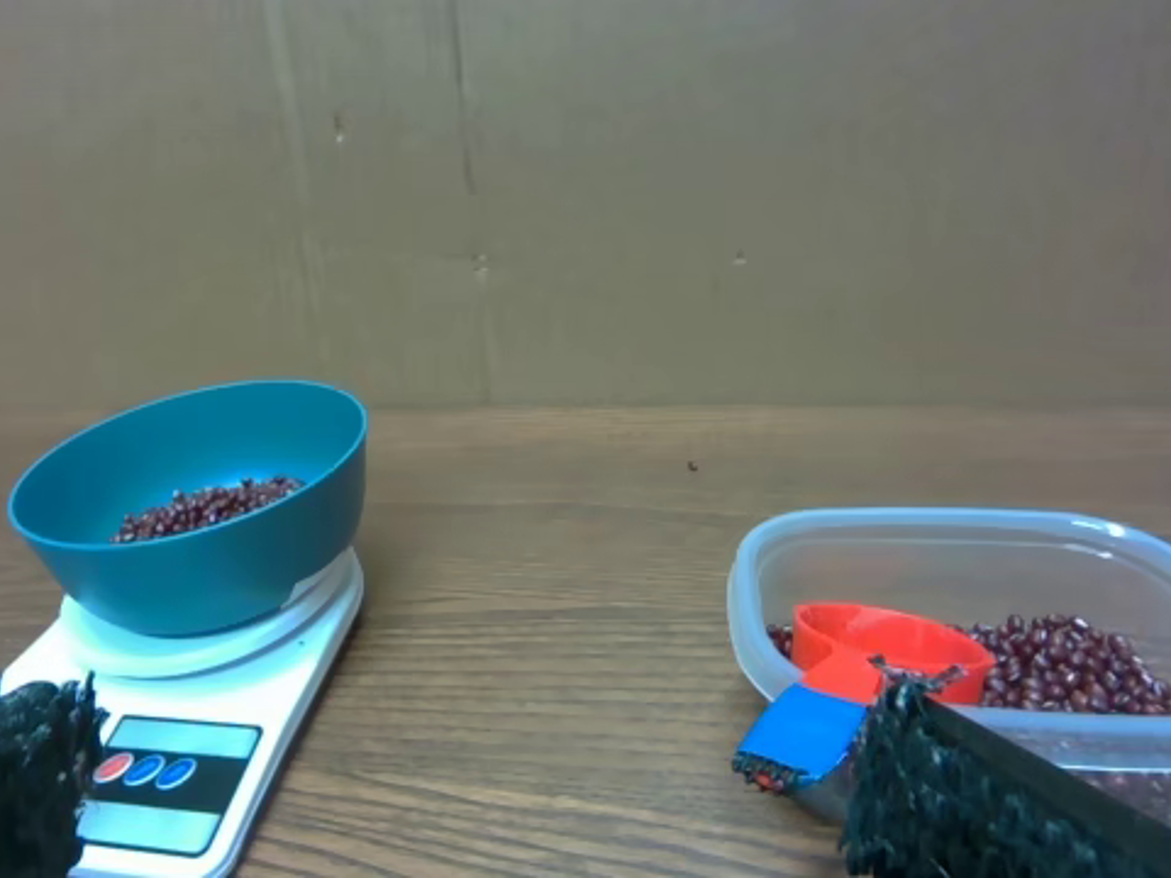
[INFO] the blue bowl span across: 139 mm
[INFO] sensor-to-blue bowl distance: 323 mm
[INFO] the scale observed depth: 340 mm
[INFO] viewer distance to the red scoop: 295 mm
